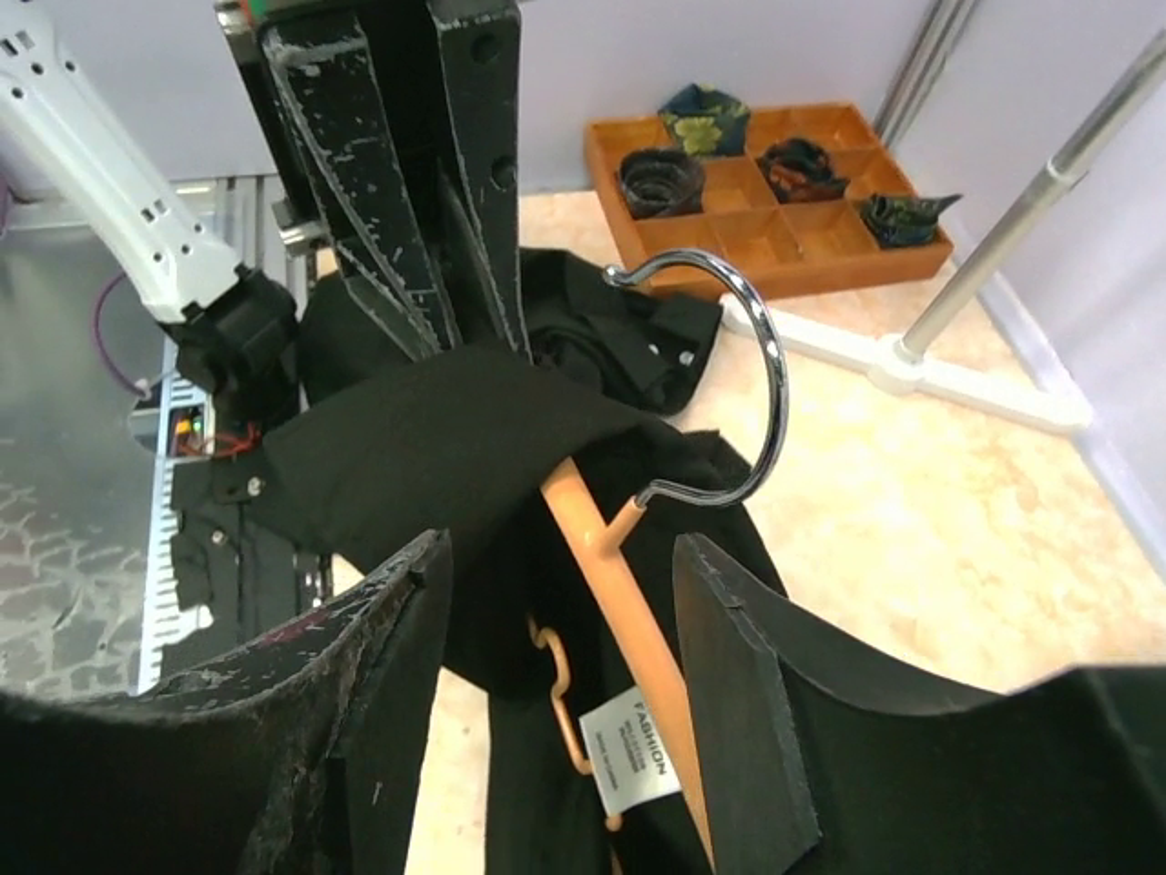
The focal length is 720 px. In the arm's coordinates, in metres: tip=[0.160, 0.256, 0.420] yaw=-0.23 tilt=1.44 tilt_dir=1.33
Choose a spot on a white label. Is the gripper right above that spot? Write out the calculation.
White label: at (622, 739)
Going straight down, the gripper lands at: (503, 787)
Gap right in the picture ≈ 0.023 m
Gap up in the picture ≈ -0.028 m (as if seen from straight overhead; perspective puts the point's pixel above the landing spot)
Picture right, in the arm's axes = (cos(yaw), sin(yaw)) = (cos(-0.23), sin(-0.23)) = (0.974, -0.228)
Picture up, in the arm's axes = (-sin(yaw), cos(yaw)) = (0.228, 0.974)
Move = gap right × picture right + gap up × picture up = 0.023 × (0.974, -0.228) + (-0.028) × (0.228, 0.974) = (0.016, -0.033) m
Target = tip + move = (0.160, 0.256) + (0.016, -0.033) = (0.176, 0.223) m
Distance to move = √(0.016² + (-0.033)²) = 0.037 m
Lined up (within 0.02 m)? 0.037 ≥ 0.02, so no
